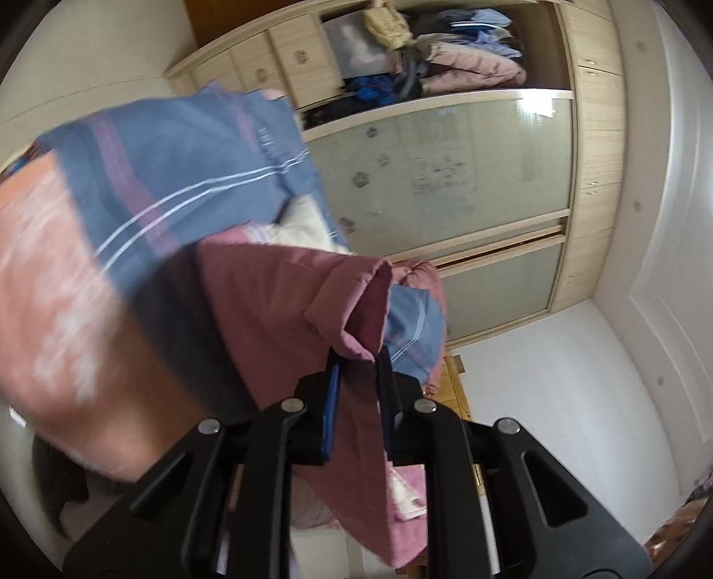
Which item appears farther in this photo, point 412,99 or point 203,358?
point 412,99

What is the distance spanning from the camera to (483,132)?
107.9 cm

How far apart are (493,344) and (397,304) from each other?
1.387 meters

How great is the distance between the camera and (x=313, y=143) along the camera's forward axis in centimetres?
108.1

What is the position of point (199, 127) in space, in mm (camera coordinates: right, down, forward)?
(-194, -197, 256)

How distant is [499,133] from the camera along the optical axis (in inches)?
42.36

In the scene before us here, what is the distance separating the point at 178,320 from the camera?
17.6cm

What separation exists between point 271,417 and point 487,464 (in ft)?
0.211

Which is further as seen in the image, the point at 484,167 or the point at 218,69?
the point at 484,167

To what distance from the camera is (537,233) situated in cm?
152.4

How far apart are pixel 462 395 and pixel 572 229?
1.467 metres

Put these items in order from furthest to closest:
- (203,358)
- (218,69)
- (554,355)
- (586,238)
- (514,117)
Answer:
(554,355) → (586,238) → (514,117) → (218,69) → (203,358)

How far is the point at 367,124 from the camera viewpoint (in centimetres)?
104.3

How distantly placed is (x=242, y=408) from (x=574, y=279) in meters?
2.554

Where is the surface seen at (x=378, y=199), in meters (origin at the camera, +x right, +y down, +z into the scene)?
(0.107, -0.427, 1.305)

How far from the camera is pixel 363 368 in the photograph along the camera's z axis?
0.108 meters

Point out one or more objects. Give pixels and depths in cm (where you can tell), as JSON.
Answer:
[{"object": "pink padded jacket", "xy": [285, 303]}, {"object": "peach fleece blanket", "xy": [54, 276]}, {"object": "blue striped sheet", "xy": [178, 169], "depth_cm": 20.9}]

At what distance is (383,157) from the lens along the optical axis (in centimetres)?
115.7
